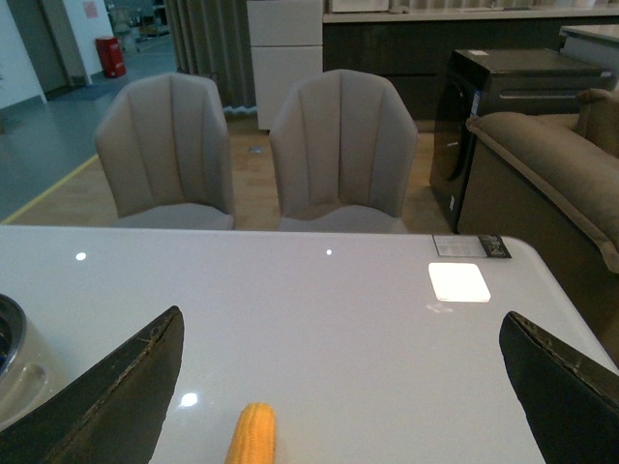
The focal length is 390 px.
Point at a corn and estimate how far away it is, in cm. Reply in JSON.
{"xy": [251, 434], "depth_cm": 36.9}
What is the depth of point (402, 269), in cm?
68.9
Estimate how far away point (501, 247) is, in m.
0.74
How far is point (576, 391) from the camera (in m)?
0.07
